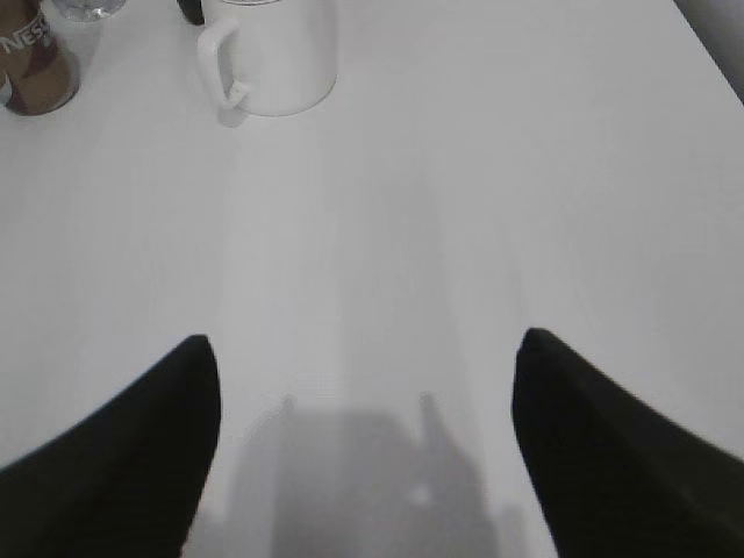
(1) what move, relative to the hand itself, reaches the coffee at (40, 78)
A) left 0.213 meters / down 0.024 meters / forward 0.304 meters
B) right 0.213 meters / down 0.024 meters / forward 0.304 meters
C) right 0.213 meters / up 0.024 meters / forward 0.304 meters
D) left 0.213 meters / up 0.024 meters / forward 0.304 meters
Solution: D) left 0.213 meters / up 0.024 meters / forward 0.304 meters
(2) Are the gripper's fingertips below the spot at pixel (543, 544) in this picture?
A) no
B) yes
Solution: A) no
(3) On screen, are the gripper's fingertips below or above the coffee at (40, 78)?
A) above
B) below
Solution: B) below
